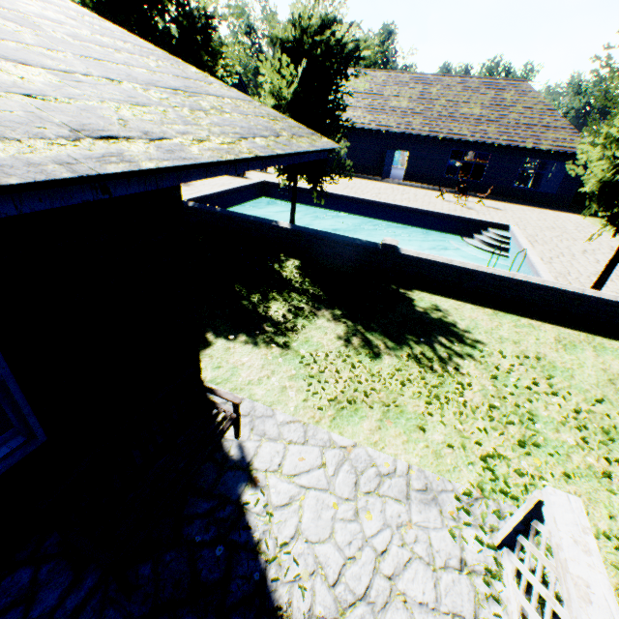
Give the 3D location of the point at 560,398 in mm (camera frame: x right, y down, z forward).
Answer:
(4371, 1558, 5391)

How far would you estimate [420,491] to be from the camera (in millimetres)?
3760

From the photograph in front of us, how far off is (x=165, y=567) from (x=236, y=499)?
83 cm

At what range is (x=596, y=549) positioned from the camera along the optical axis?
2404 mm

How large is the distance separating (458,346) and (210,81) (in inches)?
240

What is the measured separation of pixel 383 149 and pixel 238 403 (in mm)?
26804

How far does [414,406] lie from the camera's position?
4.91m

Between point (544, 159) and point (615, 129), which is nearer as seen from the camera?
point (615, 129)

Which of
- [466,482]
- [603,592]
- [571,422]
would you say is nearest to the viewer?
[603,592]

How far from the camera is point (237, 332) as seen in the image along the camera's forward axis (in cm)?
610

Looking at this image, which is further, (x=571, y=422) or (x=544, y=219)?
(x=544, y=219)

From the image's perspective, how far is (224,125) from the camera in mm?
2096

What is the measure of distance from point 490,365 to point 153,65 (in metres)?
6.71

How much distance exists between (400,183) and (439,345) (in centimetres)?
2198

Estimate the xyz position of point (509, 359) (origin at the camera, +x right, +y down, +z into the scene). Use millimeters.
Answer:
(4018, 1002, 6227)

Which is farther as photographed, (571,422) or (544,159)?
(544,159)

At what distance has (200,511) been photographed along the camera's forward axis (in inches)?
132

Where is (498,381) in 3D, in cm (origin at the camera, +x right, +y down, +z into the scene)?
(343, 131, 562)

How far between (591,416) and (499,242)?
12582 mm

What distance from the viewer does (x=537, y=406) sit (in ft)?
17.0

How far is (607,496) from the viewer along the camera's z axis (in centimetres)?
395

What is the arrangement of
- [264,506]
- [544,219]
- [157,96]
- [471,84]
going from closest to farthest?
1. [157,96]
2. [264,506]
3. [544,219]
4. [471,84]

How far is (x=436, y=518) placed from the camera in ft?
11.5
